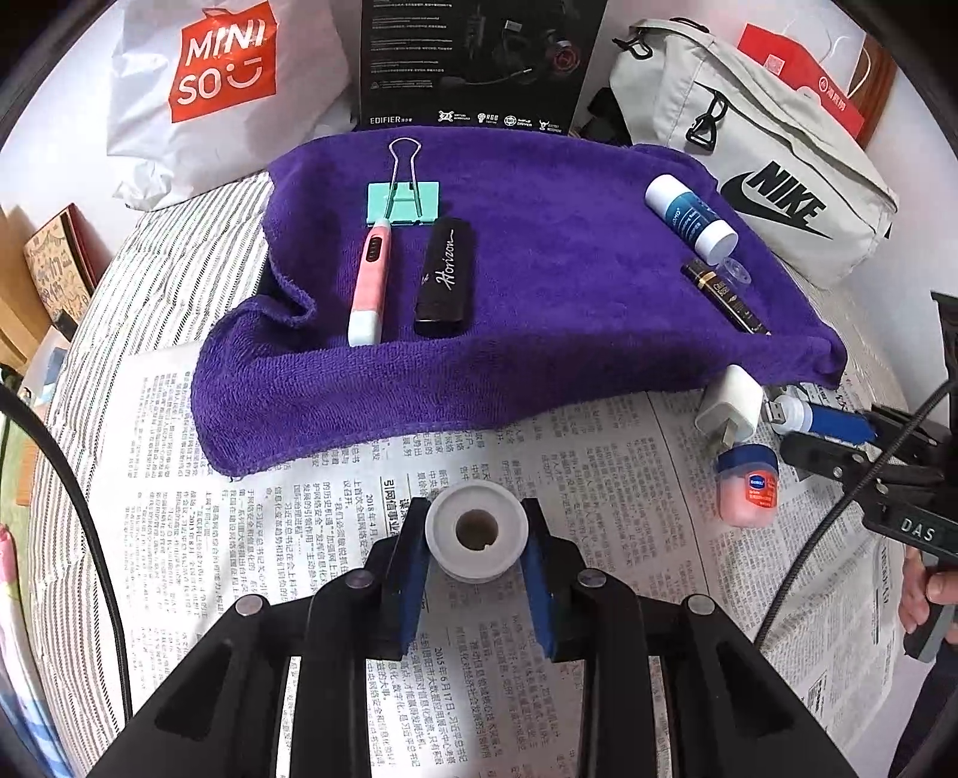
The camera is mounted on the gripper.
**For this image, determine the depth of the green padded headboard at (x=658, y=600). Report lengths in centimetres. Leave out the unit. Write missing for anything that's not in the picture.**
missing

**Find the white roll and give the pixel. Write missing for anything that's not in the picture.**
(x=475, y=502)

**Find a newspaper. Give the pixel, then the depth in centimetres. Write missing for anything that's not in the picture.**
(x=269, y=478), 12.4 centimeters

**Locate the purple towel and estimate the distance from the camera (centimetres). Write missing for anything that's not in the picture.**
(x=570, y=311), 17.2 centimeters

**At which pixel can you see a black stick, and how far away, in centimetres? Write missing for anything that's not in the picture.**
(x=446, y=276), 15.7 centimeters

